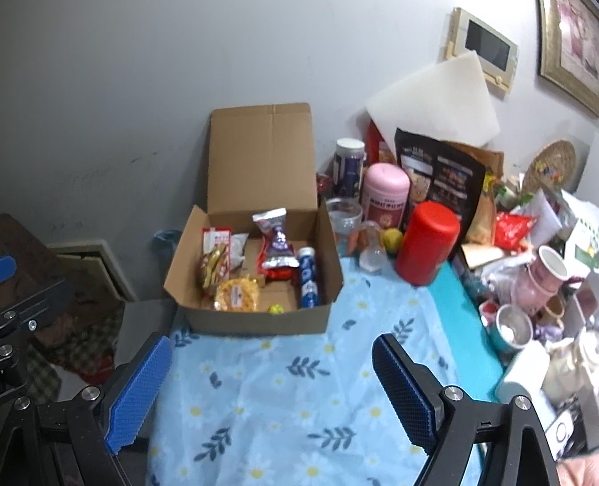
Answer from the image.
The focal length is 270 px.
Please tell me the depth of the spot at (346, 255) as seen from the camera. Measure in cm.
about 58cm
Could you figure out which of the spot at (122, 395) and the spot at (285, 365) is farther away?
the spot at (285, 365)
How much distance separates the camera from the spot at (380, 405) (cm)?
about 34cm
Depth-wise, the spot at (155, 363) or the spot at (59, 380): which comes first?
the spot at (155, 363)
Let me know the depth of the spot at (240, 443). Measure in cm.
about 29cm
